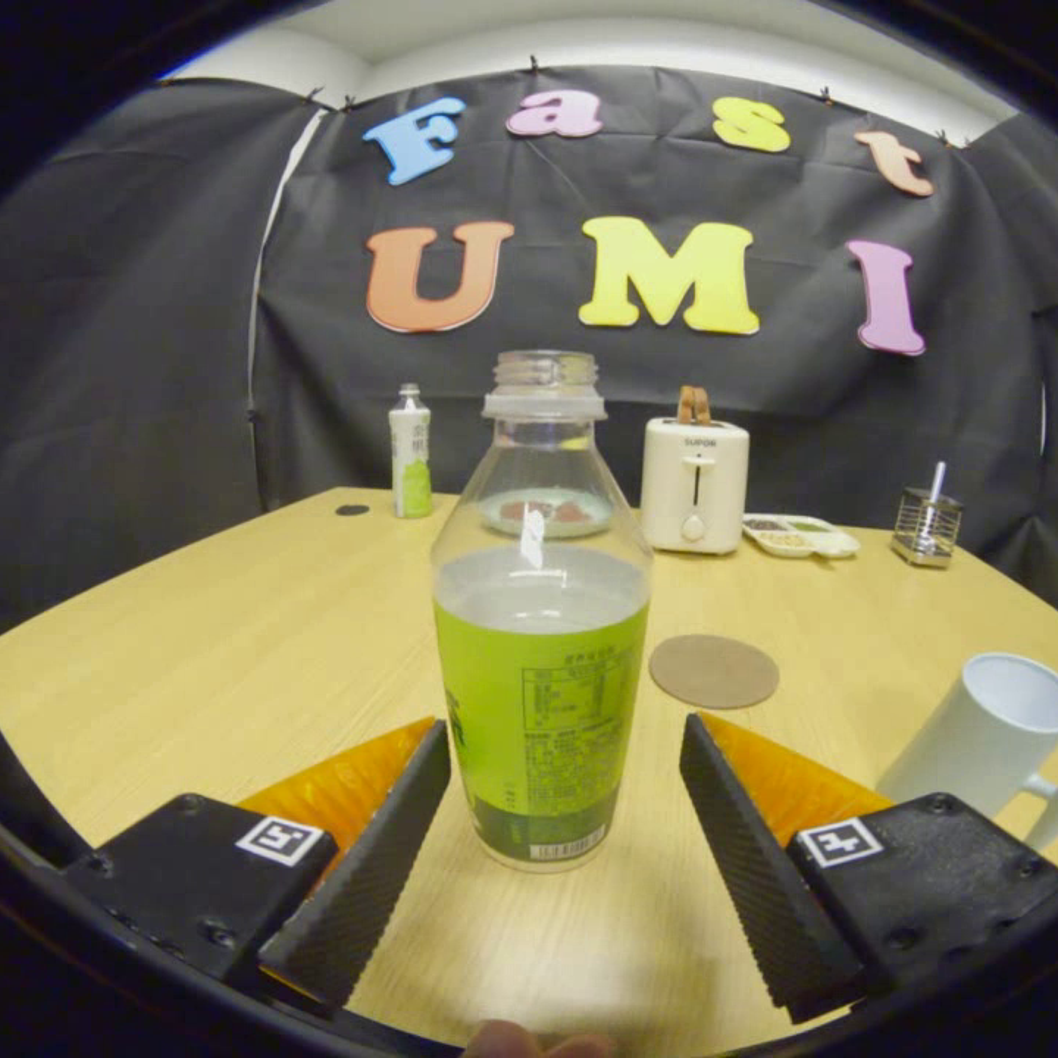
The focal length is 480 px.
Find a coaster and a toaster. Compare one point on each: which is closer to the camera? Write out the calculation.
Coaster: pixel (711, 670), depth ≈ 28.9 cm
Toaster: pixel (694, 482), depth ≈ 48.6 cm
Compare the depths: 28.9 < 48.6
Closer to the camera: coaster
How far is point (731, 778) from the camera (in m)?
0.099
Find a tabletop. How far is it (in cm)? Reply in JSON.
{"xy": [240, 661], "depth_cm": 26.0}
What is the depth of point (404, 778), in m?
0.100
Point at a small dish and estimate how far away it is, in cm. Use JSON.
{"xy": [800, 535], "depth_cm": 56.0}
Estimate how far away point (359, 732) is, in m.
0.214
